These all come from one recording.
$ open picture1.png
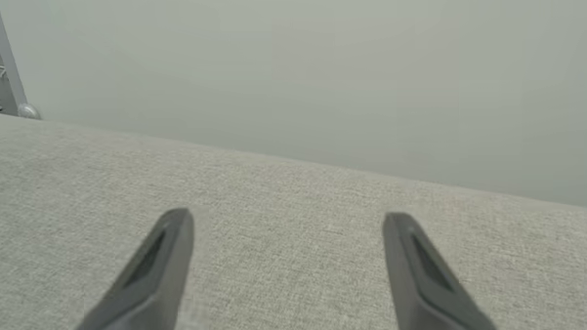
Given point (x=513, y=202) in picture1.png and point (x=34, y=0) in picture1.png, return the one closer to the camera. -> point (x=513, y=202) in picture1.png
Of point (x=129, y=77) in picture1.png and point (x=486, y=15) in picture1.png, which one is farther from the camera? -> point (x=129, y=77) in picture1.png
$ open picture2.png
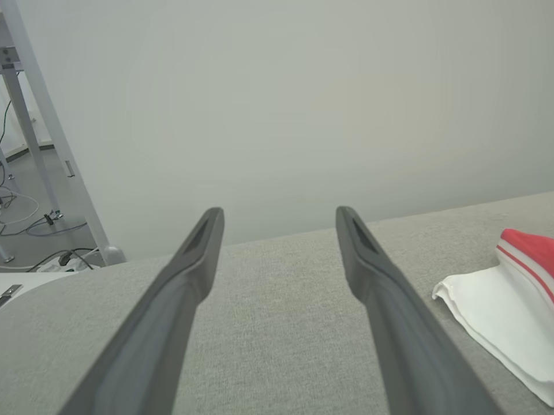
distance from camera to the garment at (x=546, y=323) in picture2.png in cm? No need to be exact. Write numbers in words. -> twenty-five centimetres
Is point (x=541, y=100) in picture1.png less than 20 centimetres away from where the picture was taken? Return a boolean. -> false
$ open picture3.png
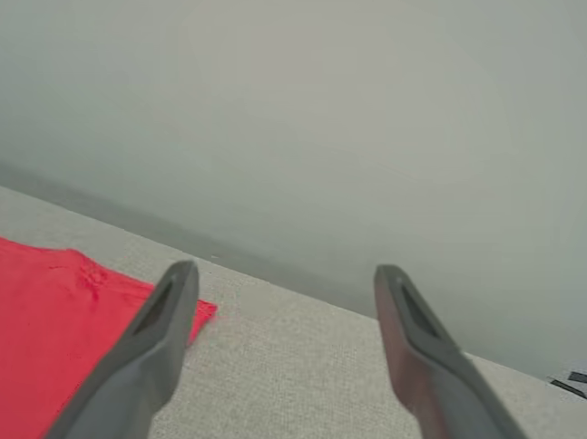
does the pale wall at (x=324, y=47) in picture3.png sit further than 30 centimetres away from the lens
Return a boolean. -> true
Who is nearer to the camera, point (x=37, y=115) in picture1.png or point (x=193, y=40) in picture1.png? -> point (x=193, y=40) in picture1.png
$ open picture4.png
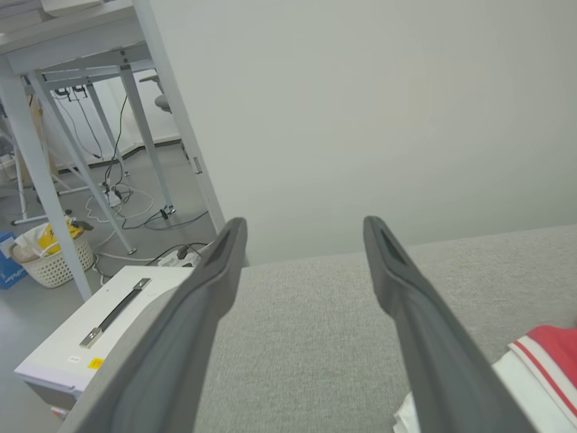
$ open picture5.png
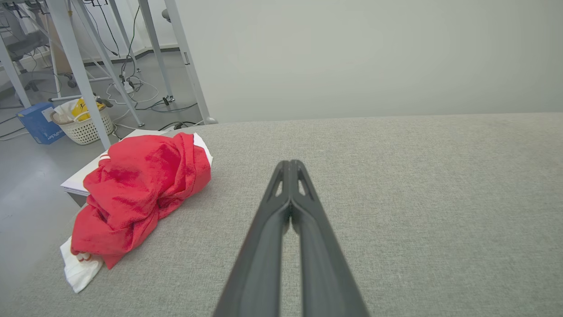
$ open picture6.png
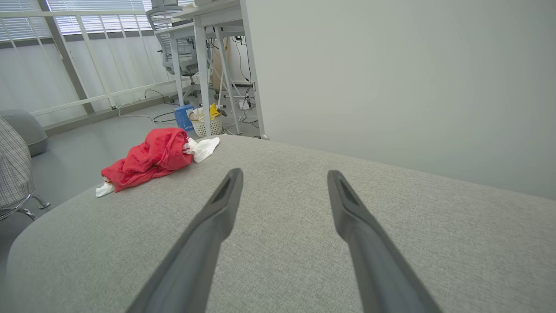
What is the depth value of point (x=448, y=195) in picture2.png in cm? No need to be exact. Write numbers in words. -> sixty-nine centimetres
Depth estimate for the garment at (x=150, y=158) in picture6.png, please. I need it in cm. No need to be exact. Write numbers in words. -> forty centimetres
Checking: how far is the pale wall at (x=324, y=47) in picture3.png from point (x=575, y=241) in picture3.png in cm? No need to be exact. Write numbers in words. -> thirty-two centimetres
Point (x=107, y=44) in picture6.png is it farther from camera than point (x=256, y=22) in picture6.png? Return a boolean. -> true
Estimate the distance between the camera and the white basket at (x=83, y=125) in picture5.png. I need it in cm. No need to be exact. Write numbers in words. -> one hundred fourteen centimetres
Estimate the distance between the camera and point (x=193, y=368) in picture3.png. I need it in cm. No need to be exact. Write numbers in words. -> thirty-two centimetres
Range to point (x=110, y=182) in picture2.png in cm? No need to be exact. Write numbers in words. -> fifty-seven centimetres
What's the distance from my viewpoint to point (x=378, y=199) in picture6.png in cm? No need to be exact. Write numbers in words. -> thirty centimetres
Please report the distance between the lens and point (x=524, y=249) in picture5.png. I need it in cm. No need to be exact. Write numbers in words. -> twenty-one centimetres
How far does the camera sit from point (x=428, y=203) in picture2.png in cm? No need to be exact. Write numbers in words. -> sixty-nine centimetres
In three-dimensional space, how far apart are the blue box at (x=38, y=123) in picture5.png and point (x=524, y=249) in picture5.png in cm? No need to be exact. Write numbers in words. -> one hundred eighty-eight centimetres
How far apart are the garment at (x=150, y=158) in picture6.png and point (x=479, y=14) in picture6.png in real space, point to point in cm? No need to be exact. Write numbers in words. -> sixty-seven centimetres
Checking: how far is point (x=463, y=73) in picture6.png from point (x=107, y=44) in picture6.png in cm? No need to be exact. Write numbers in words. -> three hundred thirty-eight centimetres
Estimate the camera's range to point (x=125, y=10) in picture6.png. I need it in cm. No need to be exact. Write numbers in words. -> two hundred fifty centimetres
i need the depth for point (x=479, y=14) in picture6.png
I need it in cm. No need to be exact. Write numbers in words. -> thirty-seven centimetres
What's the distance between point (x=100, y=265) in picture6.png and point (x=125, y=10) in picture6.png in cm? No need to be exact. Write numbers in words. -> three hundred thirty-five centimetres
